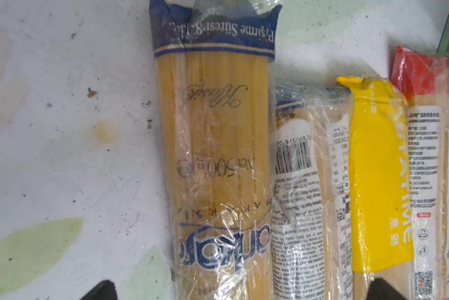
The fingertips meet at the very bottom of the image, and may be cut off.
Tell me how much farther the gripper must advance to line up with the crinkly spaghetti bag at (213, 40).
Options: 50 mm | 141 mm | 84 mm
84 mm

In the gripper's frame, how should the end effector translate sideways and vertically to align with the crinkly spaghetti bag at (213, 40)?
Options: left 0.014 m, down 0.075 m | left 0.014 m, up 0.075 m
left 0.014 m, up 0.075 m

